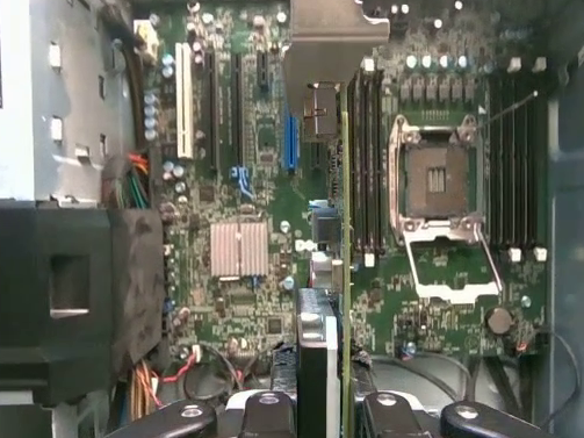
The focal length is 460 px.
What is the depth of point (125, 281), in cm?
26.7
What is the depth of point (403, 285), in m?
0.37
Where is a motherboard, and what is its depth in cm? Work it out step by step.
Position in the image: (446, 152)
Edge pixels: (161, 157), (545, 153)
Size in pixels = sqrt((545 - 161)^2 + (157 - 153)^2) = 384 px
Actual size ≈ 30.8 cm
Distance = focal length * actual size / size in pixels = 460 * 30.8 / 384 = 36.9 cm
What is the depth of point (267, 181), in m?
0.36
